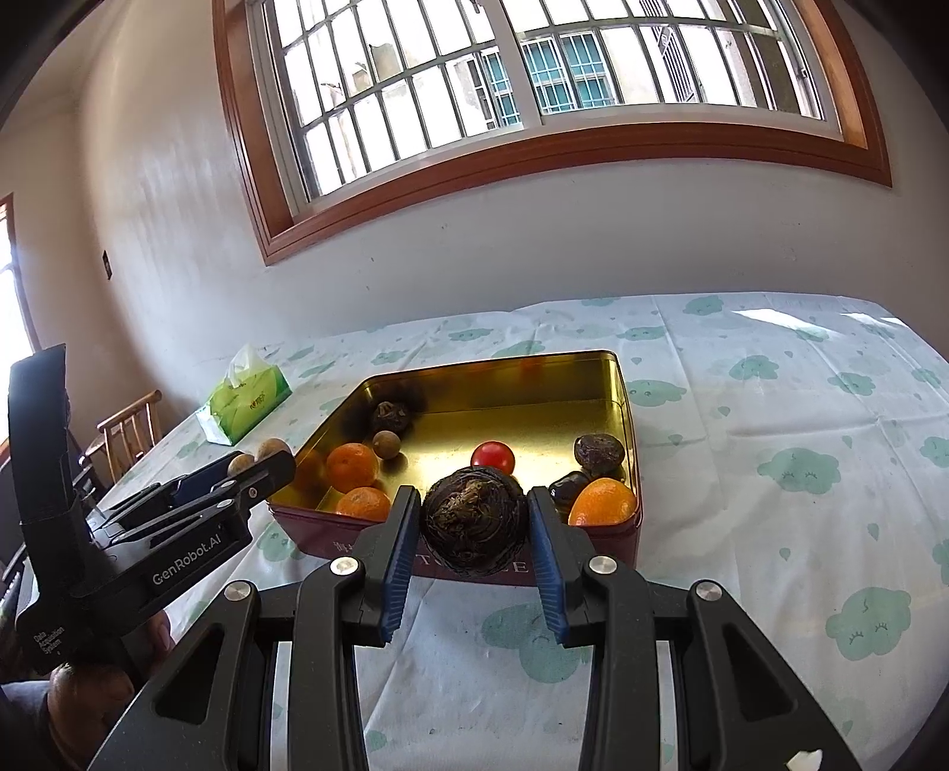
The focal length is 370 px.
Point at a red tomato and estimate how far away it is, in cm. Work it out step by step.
Position in the image: (492, 454)
Edge pixels: (474, 450), (514, 461)
Span in the image = sqrt((514 - 474)**2 + (461 - 450)**2) = 41 px
True span ~ 2.8 cm
Distance = focal length * true span / span in the image = 370 * 2.8 / 41 = 25.3 cm
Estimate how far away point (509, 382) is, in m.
0.32
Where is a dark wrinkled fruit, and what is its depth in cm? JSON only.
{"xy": [473, 525], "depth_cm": 10.3}
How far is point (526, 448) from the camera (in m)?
0.28
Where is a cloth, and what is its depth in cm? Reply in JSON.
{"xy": [756, 459], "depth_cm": 19.4}
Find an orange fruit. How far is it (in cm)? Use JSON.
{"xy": [604, 502], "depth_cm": 17.1}
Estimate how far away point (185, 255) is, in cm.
98.0
